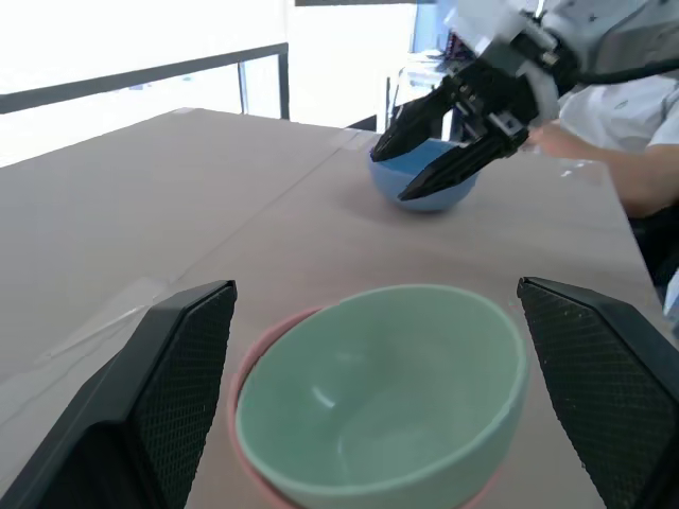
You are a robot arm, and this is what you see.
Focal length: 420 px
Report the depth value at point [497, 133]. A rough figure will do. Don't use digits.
eleven inches
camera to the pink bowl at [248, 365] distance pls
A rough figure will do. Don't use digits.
nine inches
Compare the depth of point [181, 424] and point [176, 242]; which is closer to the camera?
point [181, 424]
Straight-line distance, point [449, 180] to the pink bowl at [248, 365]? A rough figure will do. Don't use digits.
seven inches
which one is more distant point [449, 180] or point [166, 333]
point [449, 180]
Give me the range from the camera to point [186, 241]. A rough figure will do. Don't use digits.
seventeen inches
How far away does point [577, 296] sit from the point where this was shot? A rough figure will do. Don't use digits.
three inches
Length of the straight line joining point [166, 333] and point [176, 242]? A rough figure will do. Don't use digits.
fifteen inches
